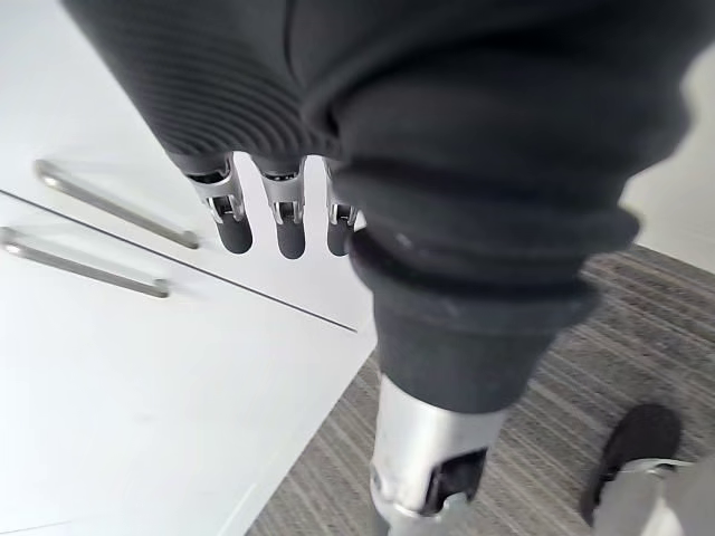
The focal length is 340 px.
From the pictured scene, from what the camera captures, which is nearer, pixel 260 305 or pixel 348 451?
pixel 260 305

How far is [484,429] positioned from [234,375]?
1.755 ft

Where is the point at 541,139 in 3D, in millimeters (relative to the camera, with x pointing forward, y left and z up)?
(52, -27, 22)

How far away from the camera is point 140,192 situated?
1.034 feet

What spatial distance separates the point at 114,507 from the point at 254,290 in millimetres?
436

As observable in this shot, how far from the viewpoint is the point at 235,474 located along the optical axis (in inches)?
28.01

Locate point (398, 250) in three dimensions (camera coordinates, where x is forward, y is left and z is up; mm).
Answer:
(64, -6, 5)

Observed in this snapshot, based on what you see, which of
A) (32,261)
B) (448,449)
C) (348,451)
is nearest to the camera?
(448,449)

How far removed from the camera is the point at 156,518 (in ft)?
2.065

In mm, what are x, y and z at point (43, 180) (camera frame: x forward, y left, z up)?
(266, 255, 78)

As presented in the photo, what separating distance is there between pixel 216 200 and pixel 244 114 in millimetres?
60

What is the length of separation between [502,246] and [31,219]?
1.238 ft

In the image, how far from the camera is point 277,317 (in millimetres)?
516

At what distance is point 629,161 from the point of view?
0.060 metres

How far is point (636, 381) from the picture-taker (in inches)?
20.83

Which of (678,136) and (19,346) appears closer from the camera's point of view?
(678,136)

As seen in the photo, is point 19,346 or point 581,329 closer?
point 19,346

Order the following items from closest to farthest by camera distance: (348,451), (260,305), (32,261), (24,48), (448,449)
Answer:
(448,449) < (24,48) < (32,261) < (260,305) < (348,451)

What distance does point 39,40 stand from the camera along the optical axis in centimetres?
22.4

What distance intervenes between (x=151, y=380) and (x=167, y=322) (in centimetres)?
9.7

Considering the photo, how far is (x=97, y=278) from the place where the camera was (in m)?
0.326

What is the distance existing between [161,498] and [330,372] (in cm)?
36.5

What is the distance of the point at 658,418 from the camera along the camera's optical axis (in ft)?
1.627
